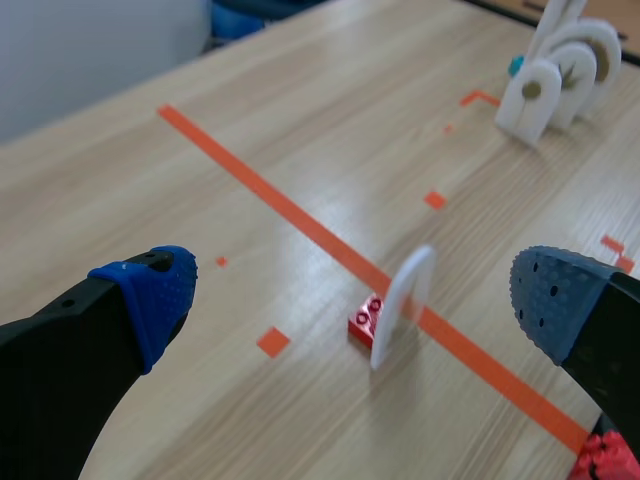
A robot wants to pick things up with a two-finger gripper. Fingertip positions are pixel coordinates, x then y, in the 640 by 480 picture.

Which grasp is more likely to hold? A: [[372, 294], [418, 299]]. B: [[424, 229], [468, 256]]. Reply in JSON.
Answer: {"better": "A", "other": "misses"}

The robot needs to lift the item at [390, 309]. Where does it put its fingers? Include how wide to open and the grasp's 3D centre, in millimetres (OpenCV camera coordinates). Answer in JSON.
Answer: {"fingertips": [[384, 277], [418, 296]], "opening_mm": 30, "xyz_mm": [61, 31, 309]}

